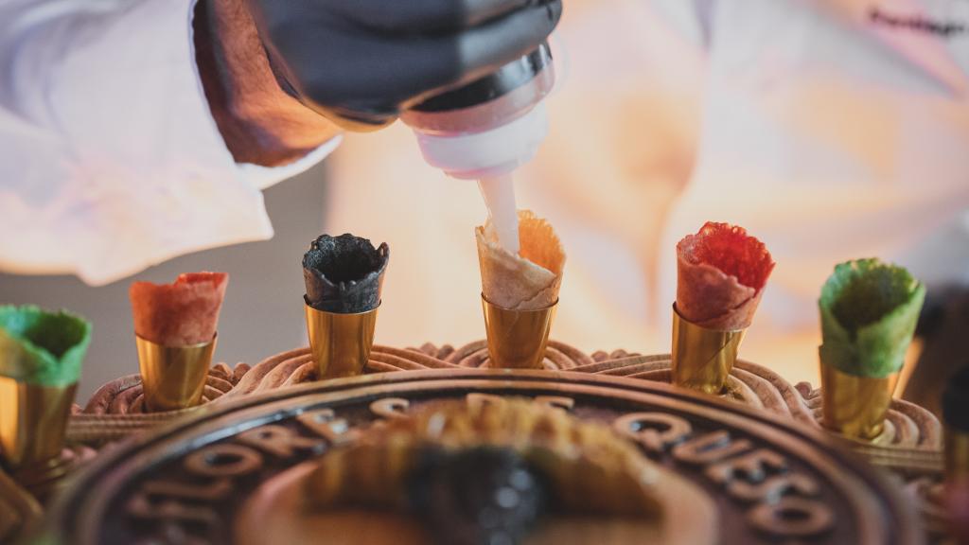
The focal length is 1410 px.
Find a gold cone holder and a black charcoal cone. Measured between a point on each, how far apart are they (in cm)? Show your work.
Gold cone holder: pixel (702, 355), depth: about 45.0 cm
Black charcoal cone: pixel (344, 273), depth: about 46.9 cm
Offset in the image plane: about 12.0 cm
Depth offset = 46.9 - 45.0 = 1.9 cm
Total distance = sqrt(offset in the image plane^2 + depth offset^2) = sqrt(12.0^2 + 1.9^2) = 12.1 cm
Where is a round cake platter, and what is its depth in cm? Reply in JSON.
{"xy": [324, 416], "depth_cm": 40.6}
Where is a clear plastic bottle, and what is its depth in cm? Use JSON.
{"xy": [488, 132], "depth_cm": 42.3}
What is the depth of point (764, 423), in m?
0.397
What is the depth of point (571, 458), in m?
0.352
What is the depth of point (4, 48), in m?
0.593
